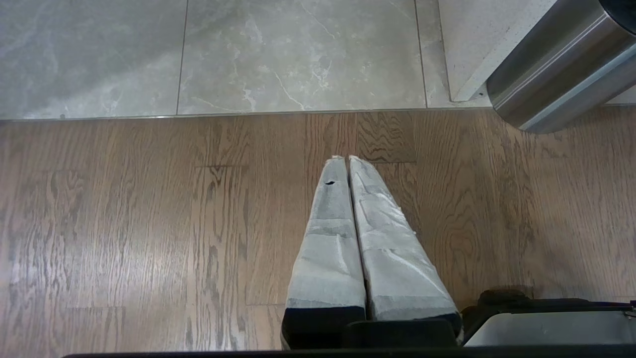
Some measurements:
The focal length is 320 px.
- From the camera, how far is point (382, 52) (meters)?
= 0.823
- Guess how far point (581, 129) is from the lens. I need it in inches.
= 30.2
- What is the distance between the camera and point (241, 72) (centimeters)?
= 81.6
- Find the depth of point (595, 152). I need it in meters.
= 0.754
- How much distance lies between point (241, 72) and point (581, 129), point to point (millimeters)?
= 842
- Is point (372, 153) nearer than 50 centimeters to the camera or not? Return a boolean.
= false
